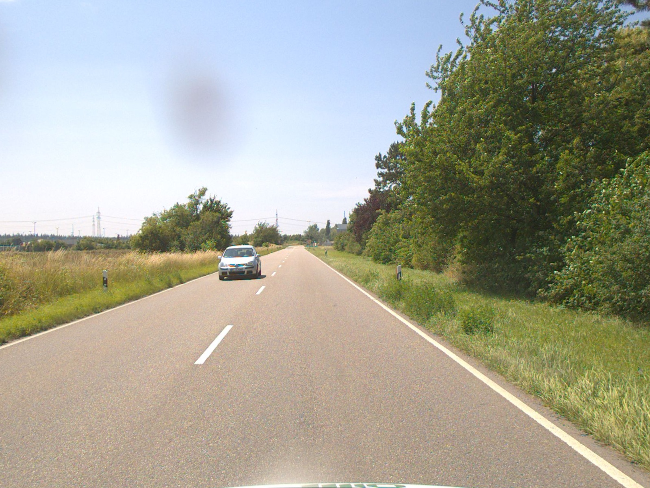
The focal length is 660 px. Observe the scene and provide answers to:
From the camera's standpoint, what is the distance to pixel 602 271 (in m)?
15.1

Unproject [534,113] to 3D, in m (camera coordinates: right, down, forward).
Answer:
(7.12, -4.24, 22.42)

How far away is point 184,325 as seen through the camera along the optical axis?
1264 cm

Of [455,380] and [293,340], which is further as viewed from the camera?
[293,340]

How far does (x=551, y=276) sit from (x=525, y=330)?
6.84 meters

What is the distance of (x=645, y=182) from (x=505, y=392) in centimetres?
1077

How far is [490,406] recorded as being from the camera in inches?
256

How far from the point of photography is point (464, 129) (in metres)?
22.3

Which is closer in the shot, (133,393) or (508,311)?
(133,393)

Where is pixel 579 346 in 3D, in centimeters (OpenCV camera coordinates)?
(380, 146, 983)

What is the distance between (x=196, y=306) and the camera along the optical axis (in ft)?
55.7

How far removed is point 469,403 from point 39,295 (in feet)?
48.2

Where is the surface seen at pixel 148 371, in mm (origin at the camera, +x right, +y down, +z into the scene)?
(-2158, 1486, 8022)

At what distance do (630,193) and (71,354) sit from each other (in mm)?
12685

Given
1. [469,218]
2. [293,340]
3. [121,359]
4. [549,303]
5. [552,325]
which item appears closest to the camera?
[121,359]

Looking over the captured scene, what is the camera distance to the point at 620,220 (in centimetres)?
1412

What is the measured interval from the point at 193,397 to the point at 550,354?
4.28 m

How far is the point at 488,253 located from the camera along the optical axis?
25.9 m

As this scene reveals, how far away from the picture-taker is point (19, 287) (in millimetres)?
15277

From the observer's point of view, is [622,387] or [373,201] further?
[373,201]

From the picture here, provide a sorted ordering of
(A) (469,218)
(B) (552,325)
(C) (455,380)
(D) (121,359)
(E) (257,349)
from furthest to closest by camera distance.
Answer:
(A) (469,218), (B) (552,325), (E) (257,349), (D) (121,359), (C) (455,380)

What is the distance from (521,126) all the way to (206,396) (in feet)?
53.6

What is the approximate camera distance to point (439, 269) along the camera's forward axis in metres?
37.9
